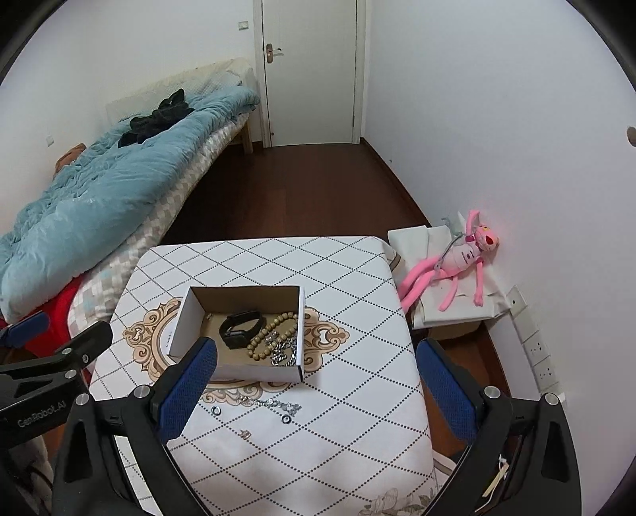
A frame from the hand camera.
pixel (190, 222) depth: 1324 mm
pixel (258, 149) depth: 2094 mm
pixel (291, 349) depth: 347 mm
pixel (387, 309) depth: 398 mm
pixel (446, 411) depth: 72 mm
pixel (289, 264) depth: 469 mm
